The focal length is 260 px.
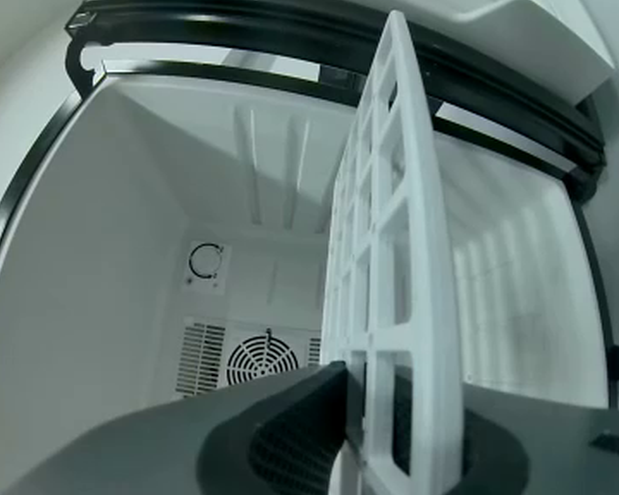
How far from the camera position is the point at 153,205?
9.97 inches

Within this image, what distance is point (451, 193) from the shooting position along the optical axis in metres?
0.218

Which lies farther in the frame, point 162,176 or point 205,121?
point 162,176

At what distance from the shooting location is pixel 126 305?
0.718 feet

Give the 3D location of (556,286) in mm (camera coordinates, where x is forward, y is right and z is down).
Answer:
(171, 219, 39)

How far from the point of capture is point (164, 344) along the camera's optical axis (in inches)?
11.07

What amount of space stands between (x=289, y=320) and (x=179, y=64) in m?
0.275

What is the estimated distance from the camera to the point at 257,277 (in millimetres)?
326

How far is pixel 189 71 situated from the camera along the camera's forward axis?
15.2 centimetres

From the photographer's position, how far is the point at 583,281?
5.75 inches

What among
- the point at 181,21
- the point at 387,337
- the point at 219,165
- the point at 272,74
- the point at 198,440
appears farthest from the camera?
the point at 219,165

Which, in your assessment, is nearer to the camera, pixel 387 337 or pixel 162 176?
pixel 387 337

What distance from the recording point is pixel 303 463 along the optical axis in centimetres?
7.8

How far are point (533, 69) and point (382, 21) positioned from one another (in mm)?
125

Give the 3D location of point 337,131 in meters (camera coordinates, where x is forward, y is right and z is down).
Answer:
(0.175, 0.019, -0.084)

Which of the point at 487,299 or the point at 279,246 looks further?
the point at 279,246

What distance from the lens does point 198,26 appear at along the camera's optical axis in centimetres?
11.8

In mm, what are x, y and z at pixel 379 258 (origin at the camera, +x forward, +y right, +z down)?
(92, 25, 4)

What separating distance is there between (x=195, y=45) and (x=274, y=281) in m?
0.256

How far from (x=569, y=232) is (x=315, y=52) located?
255 millimetres

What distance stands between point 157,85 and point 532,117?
27.4 centimetres

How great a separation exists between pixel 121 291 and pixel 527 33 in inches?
14.75

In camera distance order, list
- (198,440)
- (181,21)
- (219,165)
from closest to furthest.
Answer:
1. (198,440)
2. (181,21)
3. (219,165)
